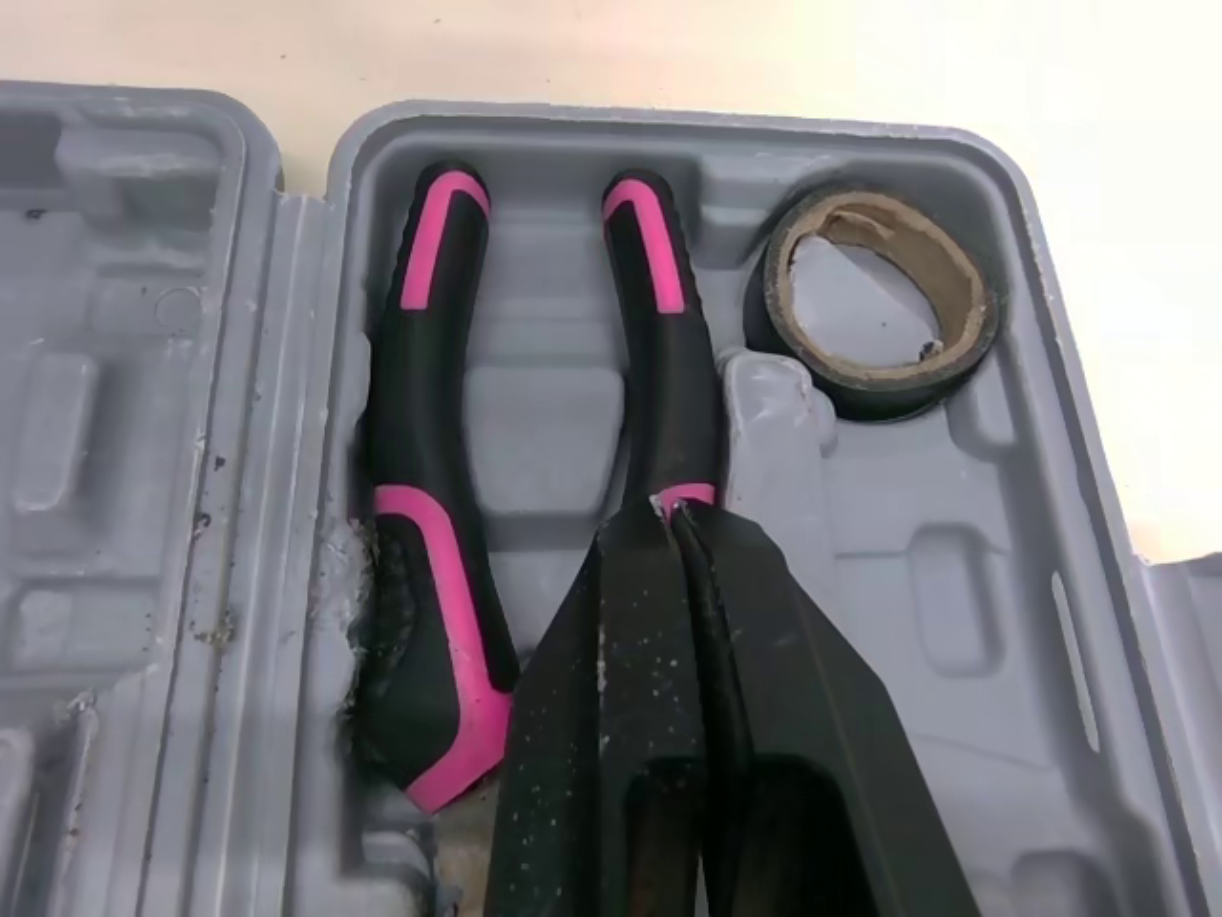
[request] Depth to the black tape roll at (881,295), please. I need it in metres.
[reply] 0.132 metres.
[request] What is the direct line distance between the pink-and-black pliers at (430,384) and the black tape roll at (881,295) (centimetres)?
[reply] 8.0 centimetres.
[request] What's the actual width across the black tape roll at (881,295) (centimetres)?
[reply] 3.9 centimetres.
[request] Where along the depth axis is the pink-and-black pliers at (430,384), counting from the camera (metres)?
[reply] 0.109 metres.
